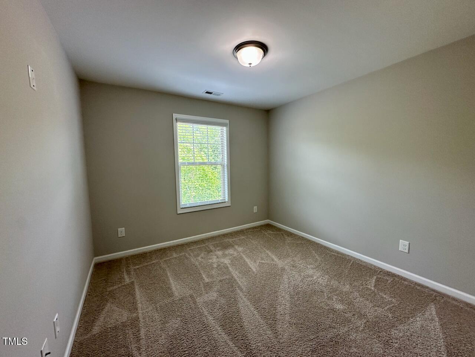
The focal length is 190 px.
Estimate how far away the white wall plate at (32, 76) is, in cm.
105.8
